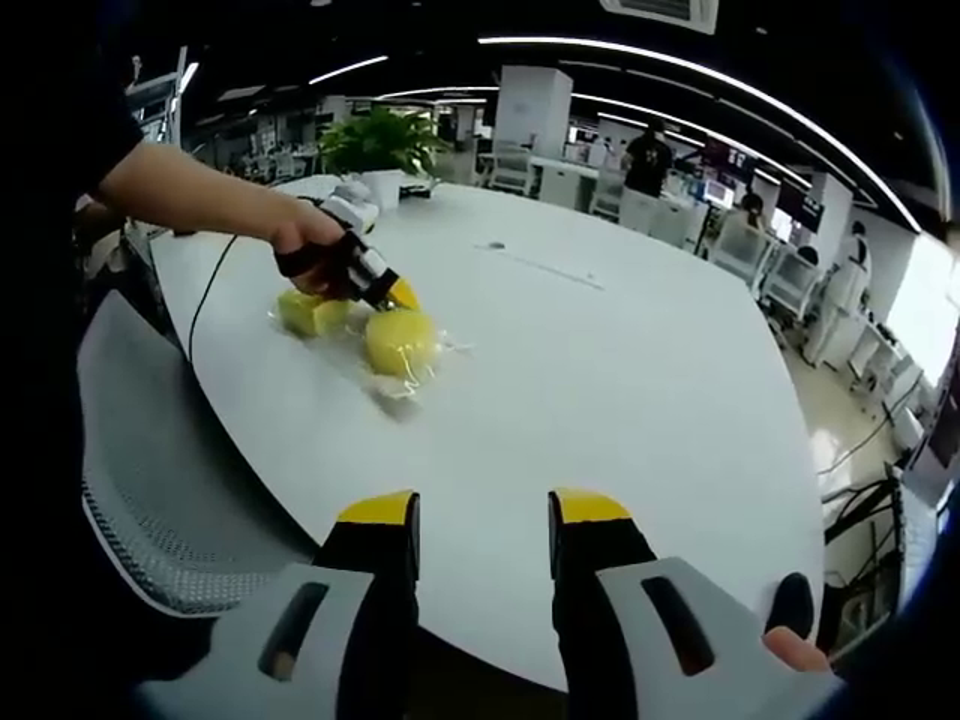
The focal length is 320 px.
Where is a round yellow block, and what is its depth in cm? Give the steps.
Pixel: (401, 336)
Endpoints: (366, 344), (437, 344)
Size in the image = 437 - 366 = 71 px
Physical size: about 7.6 cm
Distance = focal length * physical size / size in the image = 320 * 7.6 / 71 = 34.3 cm
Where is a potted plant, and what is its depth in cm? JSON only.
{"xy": [381, 146], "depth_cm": 67.6}
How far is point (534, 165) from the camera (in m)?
2.87
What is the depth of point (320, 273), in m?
0.33
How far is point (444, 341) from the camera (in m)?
0.39
